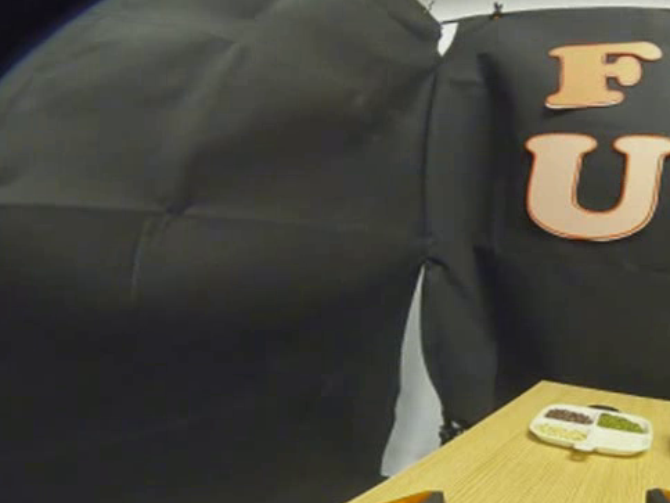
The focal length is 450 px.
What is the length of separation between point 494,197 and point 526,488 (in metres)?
0.81

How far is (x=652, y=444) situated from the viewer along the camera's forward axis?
1.392 ft

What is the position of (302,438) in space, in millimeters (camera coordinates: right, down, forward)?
(-98, 430, 877)

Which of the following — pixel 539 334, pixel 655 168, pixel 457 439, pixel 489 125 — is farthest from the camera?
pixel 489 125

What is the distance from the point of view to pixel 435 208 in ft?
3.67

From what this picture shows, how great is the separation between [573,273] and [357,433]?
0.66 meters

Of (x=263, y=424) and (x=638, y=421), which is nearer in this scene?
(x=638, y=421)

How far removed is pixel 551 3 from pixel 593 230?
82.3 cm

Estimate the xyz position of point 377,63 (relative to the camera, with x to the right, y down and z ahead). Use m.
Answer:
(0.052, -0.523, 1.020)

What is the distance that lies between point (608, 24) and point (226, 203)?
0.99 metres

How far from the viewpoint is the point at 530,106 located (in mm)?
948

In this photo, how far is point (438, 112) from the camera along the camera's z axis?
3.753 feet

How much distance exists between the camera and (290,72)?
844 millimetres

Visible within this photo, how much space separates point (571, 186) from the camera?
0.85m

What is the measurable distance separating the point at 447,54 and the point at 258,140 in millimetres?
692

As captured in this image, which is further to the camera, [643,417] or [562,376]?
[562,376]

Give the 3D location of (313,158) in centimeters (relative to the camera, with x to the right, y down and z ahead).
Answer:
(-5.6, -21.1, 90.1)

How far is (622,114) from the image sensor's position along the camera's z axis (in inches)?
30.80

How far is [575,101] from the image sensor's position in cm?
86.9

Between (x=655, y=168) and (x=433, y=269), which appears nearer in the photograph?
(x=655, y=168)

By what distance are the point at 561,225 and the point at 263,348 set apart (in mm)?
673

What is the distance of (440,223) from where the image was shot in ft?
3.62

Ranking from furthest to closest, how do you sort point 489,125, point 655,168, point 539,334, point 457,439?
point 489,125 → point 539,334 → point 655,168 → point 457,439
